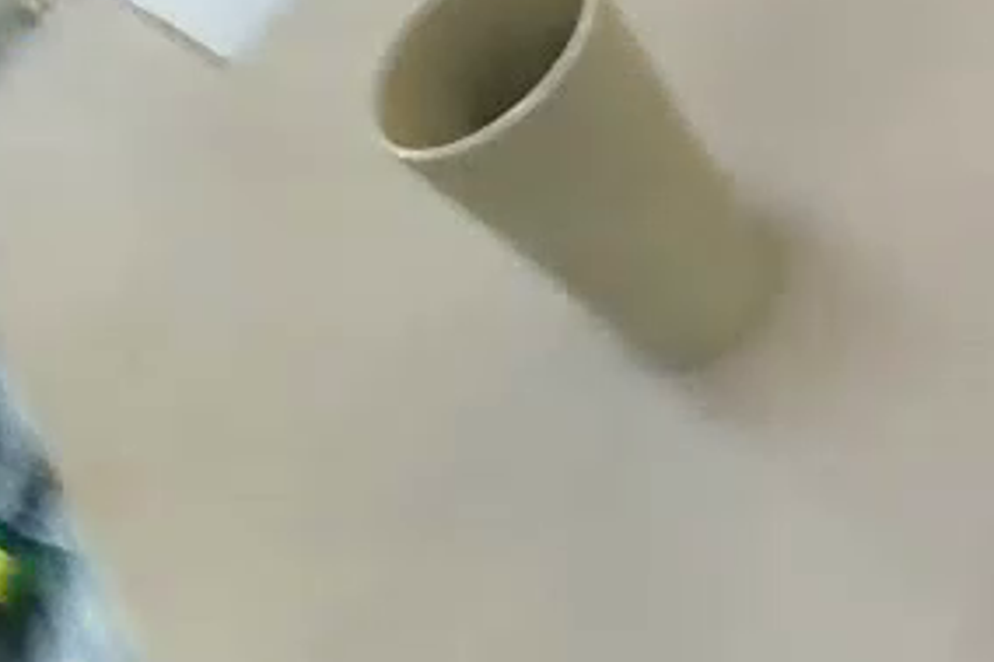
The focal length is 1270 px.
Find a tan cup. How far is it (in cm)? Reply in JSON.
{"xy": [565, 145], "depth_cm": 37.1}
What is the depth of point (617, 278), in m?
0.428
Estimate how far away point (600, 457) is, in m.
0.490
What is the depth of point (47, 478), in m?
0.958
